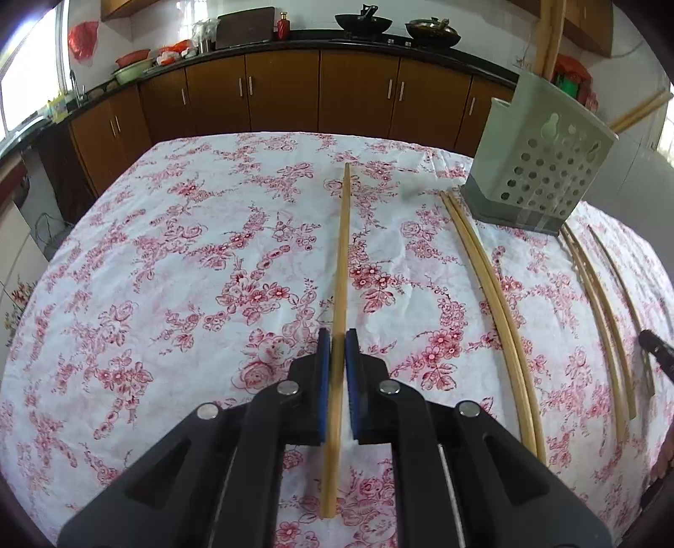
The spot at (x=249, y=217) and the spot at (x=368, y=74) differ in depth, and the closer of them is the spot at (x=249, y=217).
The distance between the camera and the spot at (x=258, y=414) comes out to 6 cm.
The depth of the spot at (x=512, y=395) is 11 cm.
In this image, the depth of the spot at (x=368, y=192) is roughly 21 cm.
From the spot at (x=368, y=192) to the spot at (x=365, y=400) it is 18 cm.
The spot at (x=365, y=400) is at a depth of 7 cm.
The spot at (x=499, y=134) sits 16 cm from the camera.
